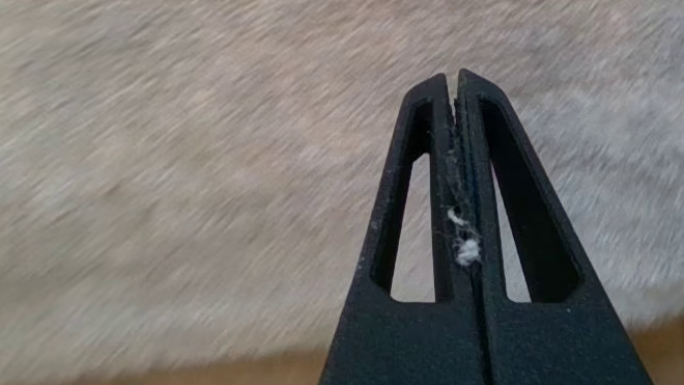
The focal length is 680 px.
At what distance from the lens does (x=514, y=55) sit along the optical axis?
0.294 meters

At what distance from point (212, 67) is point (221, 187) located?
5.9 centimetres

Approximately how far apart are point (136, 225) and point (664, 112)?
0.840 feet

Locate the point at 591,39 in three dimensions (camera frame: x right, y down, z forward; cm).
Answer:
(11.2, -6.8, 29.0)

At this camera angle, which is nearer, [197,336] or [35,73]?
[35,73]

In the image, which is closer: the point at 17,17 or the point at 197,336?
the point at 17,17

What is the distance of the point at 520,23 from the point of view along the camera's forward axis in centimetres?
28.7

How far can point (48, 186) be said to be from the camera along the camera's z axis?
1.061ft

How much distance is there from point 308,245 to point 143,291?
0.087m

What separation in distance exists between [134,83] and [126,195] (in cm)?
5.7

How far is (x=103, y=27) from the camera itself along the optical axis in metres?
0.286

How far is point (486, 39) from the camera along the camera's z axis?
0.954 ft

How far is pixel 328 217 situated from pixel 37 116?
0.453 ft

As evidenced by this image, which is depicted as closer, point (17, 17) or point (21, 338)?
point (17, 17)

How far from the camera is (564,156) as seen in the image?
1.028 ft

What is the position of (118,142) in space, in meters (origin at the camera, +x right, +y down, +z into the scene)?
(-0.100, -0.023, 0.313)

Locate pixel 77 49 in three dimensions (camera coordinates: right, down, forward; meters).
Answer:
(-0.112, -0.061, 0.291)

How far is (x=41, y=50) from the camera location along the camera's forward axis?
29.1 cm

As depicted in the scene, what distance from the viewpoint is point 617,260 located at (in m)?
0.327

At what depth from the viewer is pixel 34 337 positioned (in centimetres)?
36.6

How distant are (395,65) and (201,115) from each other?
3.53 inches
